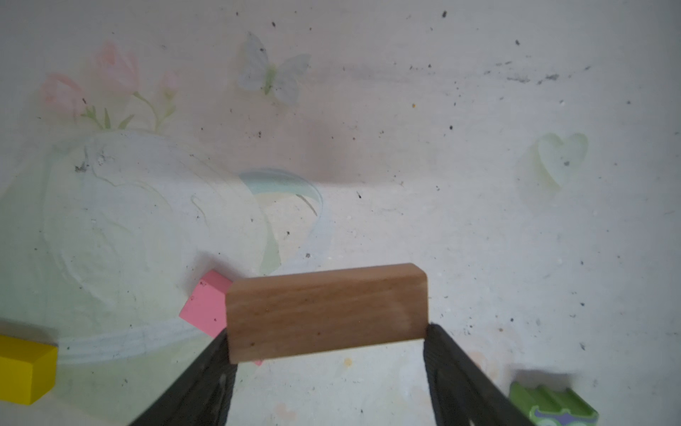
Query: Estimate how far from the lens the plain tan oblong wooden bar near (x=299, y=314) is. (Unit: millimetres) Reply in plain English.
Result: Looking through the camera, the plain tan oblong wooden bar near (x=299, y=314) is about 87 millimetres away.
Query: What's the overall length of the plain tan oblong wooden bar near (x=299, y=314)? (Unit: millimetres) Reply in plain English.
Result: Lengthwise, the plain tan oblong wooden bar near (x=299, y=314) comes in at around 74 millimetres.
